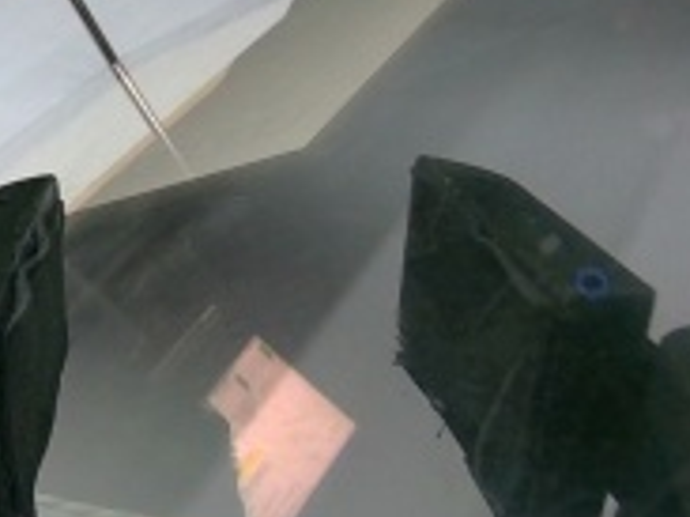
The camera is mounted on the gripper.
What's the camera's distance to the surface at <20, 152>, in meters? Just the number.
0.340
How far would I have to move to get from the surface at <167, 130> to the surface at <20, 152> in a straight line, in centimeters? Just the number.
6.6
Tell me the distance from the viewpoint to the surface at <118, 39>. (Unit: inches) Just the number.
16.5
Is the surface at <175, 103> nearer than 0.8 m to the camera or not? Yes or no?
yes
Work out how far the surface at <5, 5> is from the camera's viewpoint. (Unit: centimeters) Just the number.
47.5
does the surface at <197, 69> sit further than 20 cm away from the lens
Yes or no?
yes
